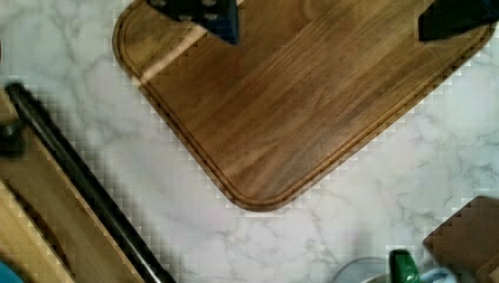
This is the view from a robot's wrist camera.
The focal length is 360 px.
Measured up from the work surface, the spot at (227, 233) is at 0.0 cm.
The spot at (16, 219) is 13.1 cm above the work surface.
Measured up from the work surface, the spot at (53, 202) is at 7.0 cm.
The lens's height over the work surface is 44.0 cm.
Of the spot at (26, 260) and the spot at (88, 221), the spot at (88, 221) is lower.
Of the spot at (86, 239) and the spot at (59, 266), the spot at (86, 239) is lower.
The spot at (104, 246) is 4.4 cm above the work surface.
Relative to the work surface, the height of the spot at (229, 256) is 0.0 cm.
